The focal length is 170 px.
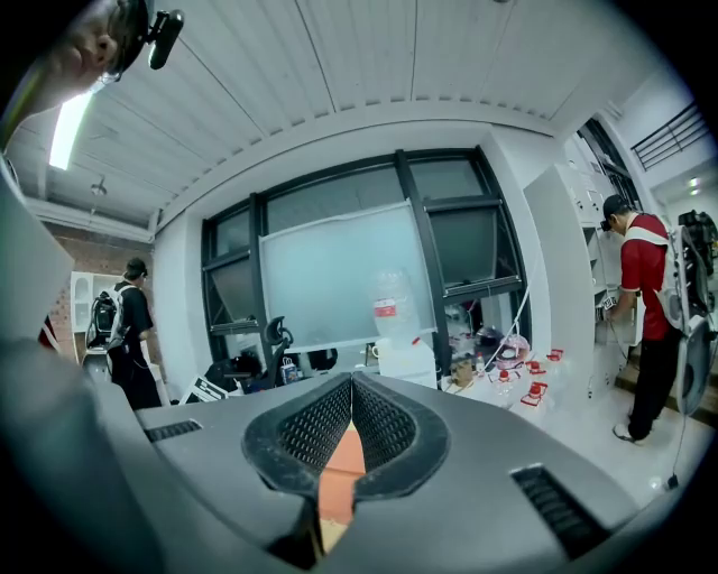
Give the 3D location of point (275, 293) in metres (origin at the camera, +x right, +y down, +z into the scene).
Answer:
(-0.827, 0.045, 1.613)

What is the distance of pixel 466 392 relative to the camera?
3.338 feet

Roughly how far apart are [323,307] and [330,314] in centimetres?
8.9

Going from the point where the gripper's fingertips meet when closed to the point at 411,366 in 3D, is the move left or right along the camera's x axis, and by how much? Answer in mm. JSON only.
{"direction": "right", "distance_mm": 291}

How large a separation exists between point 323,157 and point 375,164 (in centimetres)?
52.9

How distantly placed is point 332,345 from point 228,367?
1.22m

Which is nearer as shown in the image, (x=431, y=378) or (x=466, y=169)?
(x=431, y=378)

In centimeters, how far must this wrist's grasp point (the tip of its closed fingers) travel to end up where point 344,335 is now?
147.5

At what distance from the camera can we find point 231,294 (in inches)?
70.12

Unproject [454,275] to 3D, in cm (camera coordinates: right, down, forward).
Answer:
(96.6, -13.4, 155.3)

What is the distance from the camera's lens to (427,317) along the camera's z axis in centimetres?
143.9

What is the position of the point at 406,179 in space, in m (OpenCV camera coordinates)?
(0.454, -1.010, 1.389)

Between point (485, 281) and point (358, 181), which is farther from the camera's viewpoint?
point (358, 181)

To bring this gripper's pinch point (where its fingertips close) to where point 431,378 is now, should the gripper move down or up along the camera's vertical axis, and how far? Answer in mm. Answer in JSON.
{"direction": "down", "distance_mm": 438}

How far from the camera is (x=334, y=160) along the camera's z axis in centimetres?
145.9

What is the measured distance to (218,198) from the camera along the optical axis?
149.9cm

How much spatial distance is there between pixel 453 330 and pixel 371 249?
4.201 ft

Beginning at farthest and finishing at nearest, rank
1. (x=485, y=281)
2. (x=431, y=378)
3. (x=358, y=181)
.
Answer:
(x=358, y=181), (x=485, y=281), (x=431, y=378)

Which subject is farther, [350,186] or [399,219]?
[350,186]

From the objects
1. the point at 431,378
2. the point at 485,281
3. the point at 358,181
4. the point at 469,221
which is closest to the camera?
the point at 431,378

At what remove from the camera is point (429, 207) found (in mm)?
1351

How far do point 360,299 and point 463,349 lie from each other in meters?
1.33

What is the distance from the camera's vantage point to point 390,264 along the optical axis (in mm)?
1490

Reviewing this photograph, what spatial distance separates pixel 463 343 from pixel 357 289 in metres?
1.38

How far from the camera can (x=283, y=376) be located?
1360 mm

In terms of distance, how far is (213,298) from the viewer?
1.78m

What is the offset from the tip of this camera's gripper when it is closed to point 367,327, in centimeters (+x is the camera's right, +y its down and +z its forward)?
(9.5, 30.1, 139.9)
